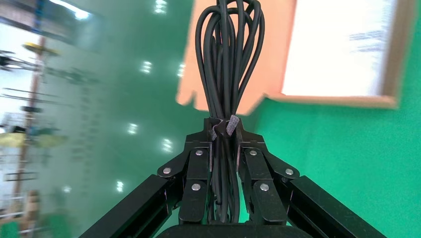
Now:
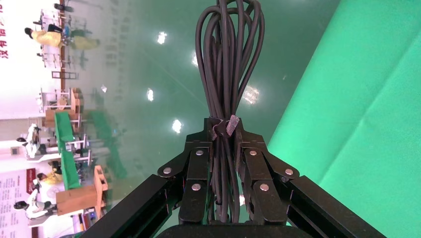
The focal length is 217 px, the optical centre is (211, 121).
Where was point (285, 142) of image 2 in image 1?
out of view
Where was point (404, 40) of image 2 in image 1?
[302, 167]
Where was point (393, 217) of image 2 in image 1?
out of view
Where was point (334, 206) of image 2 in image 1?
on the gripper
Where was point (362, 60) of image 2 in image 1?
hidden
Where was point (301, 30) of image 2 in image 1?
hidden
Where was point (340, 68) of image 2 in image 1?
hidden
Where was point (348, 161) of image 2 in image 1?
out of view
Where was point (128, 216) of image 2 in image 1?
on the gripper
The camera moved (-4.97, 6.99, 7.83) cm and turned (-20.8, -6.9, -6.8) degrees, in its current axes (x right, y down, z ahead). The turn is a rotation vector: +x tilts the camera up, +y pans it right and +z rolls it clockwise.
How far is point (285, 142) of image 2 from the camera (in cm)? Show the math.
Same point in image 1: out of view, so can't triangulate
Depth ≈ 41.5 cm
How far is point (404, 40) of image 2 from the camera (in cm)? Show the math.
Same point in image 1: (302, 167)
Lens distortion: small
Without the rotation = (302, 167) rotated by (20.8, 6.9, 6.8) degrees = (331, 100)
Shift in x = 331 - 404 = -73 px
Pixels from centre = 331 - 211 = 120 px
Depth = (focal length × move right - pixels from centre × move ahead) / shift = (217 × (-4.97) - 120 × 7.83) / (-73) = (-1078.49 - 939.6) / (-73) = -2018.09 / (-73) = 27.6 cm
